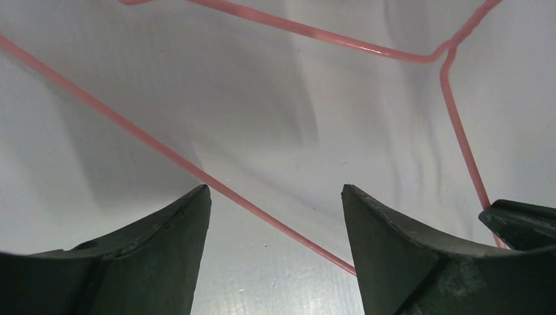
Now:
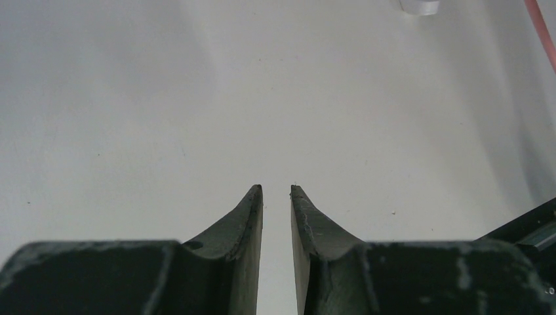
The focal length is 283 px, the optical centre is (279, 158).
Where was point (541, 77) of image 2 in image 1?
out of view
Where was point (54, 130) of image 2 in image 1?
out of view
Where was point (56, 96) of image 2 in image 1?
out of view
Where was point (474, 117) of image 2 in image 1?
out of view
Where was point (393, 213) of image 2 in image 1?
hidden
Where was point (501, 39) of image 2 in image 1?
out of view
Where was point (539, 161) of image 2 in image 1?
out of view
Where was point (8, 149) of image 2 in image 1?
out of view
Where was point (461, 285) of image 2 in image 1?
on the gripper
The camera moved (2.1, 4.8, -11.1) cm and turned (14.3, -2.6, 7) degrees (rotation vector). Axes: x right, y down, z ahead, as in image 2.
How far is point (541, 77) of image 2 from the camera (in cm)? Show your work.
Match in image 1: out of view, so can't triangulate
Depth by eye ≈ 41.1 cm
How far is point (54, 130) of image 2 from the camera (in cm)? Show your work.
Match in image 1: out of view, so can't triangulate
Depth by eye ≈ 22.0 cm
